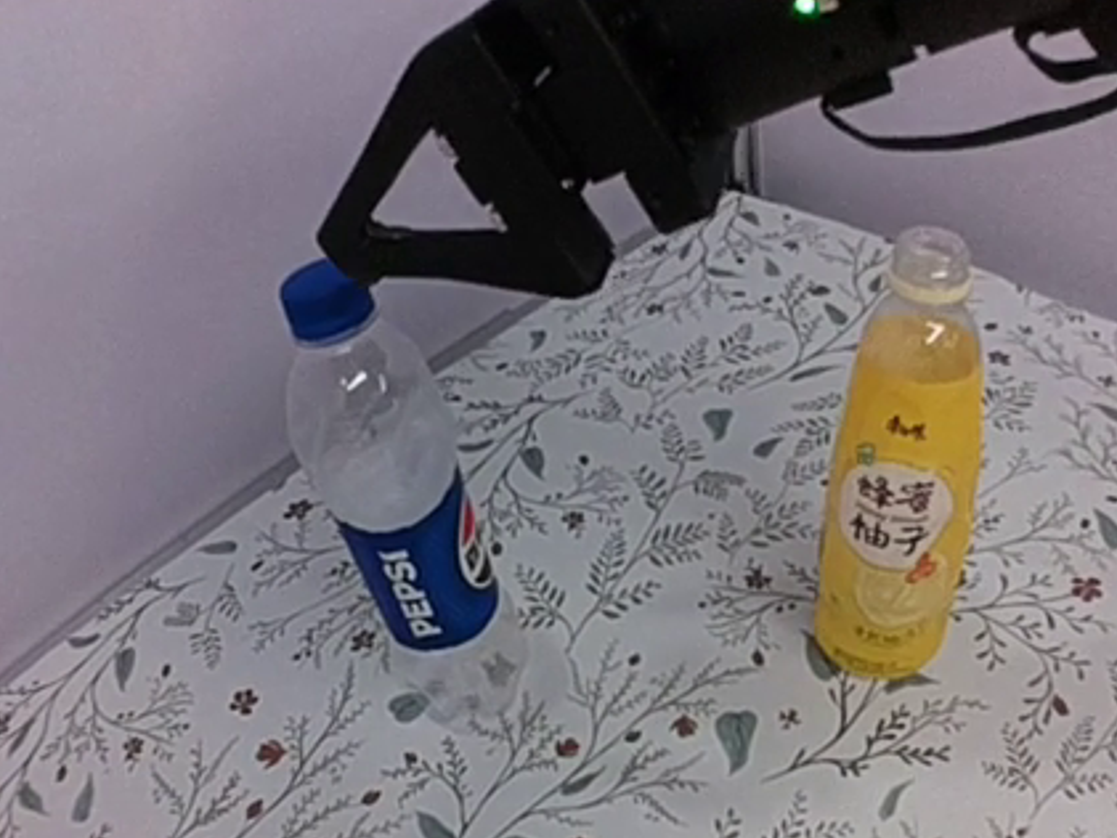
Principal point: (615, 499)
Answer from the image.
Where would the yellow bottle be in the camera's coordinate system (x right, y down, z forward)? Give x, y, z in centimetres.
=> [10.9, -2.1, 32.2]
